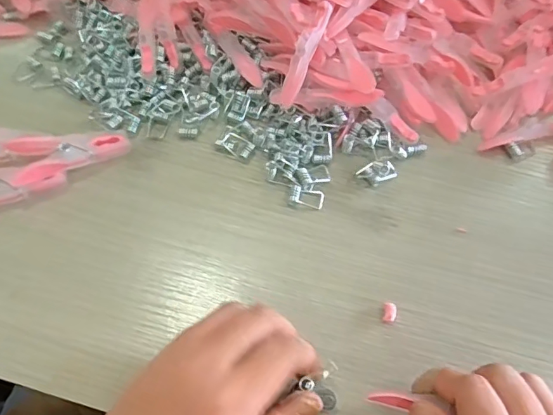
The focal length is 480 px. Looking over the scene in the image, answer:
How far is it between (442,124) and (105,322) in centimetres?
27.0

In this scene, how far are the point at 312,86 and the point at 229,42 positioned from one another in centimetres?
7.9

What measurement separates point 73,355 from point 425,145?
27.1 cm

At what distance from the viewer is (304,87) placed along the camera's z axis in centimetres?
35.3

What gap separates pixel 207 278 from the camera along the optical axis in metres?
0.301

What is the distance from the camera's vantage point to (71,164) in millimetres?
329

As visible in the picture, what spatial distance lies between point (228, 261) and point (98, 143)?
127 mm

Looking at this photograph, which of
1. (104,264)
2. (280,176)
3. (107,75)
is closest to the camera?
(104,264)

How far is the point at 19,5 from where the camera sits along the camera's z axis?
41.6cm

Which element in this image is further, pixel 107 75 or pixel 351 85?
pixel 107 75

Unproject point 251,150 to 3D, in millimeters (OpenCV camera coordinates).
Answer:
(-18, -41, 351)

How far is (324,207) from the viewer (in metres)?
0.331

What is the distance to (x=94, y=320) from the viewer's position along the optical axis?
293 mm

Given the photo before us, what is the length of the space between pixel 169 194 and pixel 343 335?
14.7cm

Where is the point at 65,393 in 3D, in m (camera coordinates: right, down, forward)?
(-0.120, 0.105, 0.275)

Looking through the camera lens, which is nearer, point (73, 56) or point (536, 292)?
point (536, 292)

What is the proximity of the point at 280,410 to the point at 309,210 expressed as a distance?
0.136m

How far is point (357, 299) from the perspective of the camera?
298 mm

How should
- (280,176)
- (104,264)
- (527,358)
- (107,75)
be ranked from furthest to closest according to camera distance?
(107,75) → (280,176) → (104,264) → (527,358)

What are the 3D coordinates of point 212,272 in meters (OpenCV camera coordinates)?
(-0.040, 0.041, 0.303)

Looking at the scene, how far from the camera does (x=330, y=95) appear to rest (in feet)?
1.150

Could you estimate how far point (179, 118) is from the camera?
36.6 cm

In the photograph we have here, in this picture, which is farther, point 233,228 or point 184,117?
point 184,117
